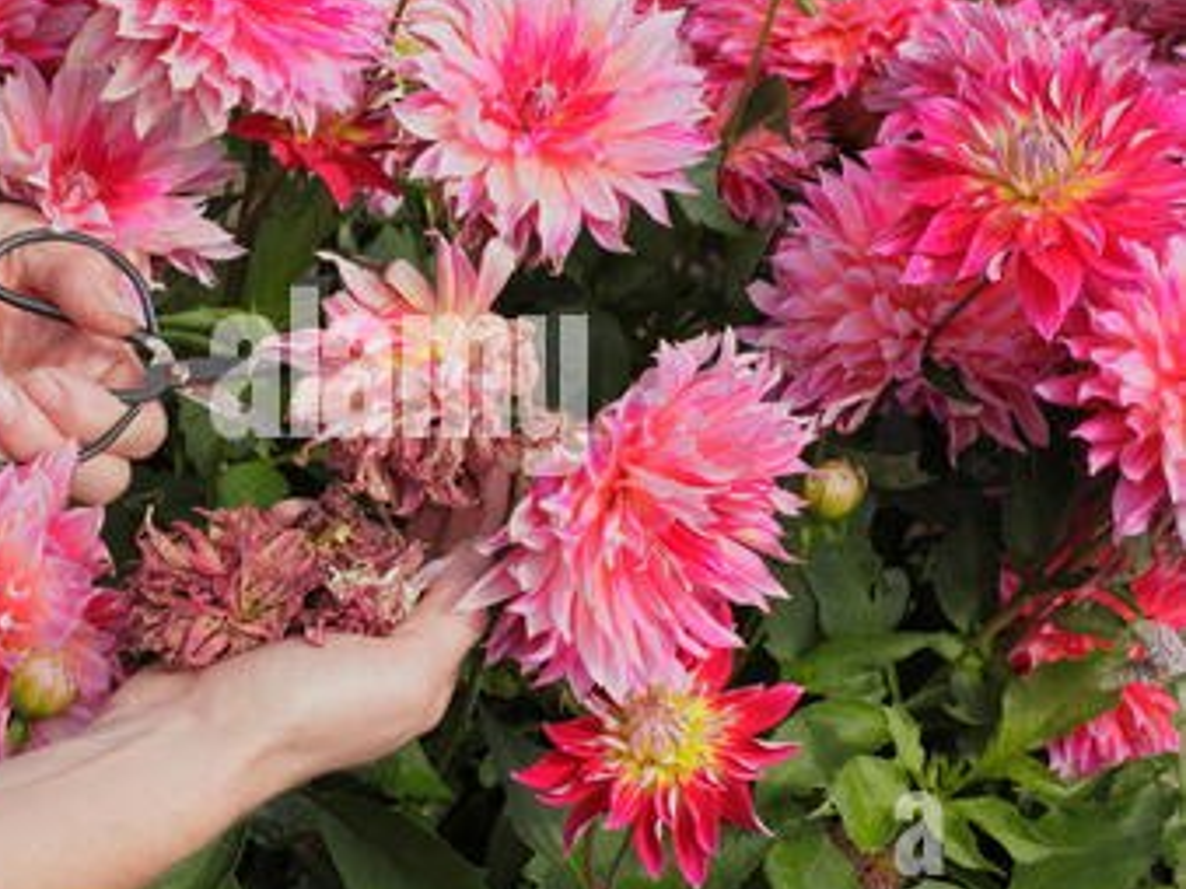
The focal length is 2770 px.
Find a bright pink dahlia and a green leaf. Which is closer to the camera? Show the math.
Bright pink dahlia: at (652, 526), depth ≈ 96.3 cm
Green leaf: at (397, 862), depth ≈ 106.9 cm
Depths: 96.3 < 106.9
Closer to the camera: bright pink dahlia
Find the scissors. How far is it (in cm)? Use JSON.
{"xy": [138, 341], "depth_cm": 106.9}
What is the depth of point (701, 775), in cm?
101.0
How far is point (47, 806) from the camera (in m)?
0.931
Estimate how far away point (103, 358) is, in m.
1.113
